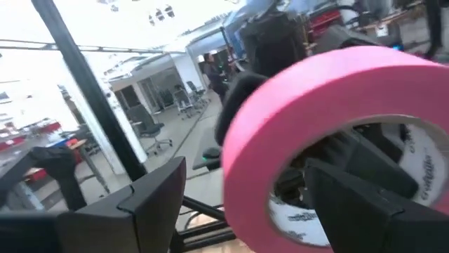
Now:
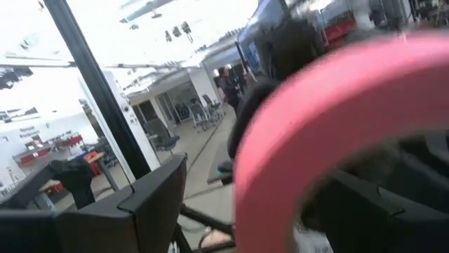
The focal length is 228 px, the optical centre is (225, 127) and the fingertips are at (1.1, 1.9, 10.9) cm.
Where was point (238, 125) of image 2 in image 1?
[225, 114]
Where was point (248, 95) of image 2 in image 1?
[233, 83]
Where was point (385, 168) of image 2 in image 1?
[349, 150]
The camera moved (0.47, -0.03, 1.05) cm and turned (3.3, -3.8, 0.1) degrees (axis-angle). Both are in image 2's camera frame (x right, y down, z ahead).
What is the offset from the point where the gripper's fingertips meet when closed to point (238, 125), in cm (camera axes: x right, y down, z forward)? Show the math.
In image 1: (225, 114)
Lens distortion: small
Corrected for the turn = (225, 114) rotated by (-3.3, 3.8, -0.1) degrees = (240, 127)
Disparity in x = 240 - 238 = 2 px, too small to triangulate
Depth ~ 15.3 cm
Right of the camera = (x - centre x) * depth / focal length = (238 - 225) * 15.3 / 228 = 0.9 cm
Down from the camera = (y - centre y) * depth / focal length = (125 - 127) * 15.3 / 228 = -0.1 cm
From the fingertips = (right, down, depth) - fingertips = (0.9, -0.1, 15.3) - (1.1, 1.9, 10.9) = (-0.2, -2.0, 4.4) cm
Is that point where the fingertips would close? no
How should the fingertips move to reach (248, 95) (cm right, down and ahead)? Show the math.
In image 1: (233, 83)
Lens distortion: small
Corrected for the turn = (233, 83) rotated by (-3.3, 3.8, -0.1) degrees = (248, 96)
Disparity in y = 96 - 95 = 1 px, too small to triangulate
Depth ~ 14.7 cm
Right of the camera = (x - centre x) * depth / focal length = (248 - 225) * 14.7 / 228 = 1.5 cm
Down from the camera = (y - centre y) * depth / focal length = (95 - 127) * 14.7 / 228 = -2.1 cm
From the fingertips = (right, down, depth) - fingertips = (1.5, -2.1, 14.7) - (1.1, 1.9, 10.9) = (0.4, -4.0, 3.8) cm
Is that point where the fingertips would close? no
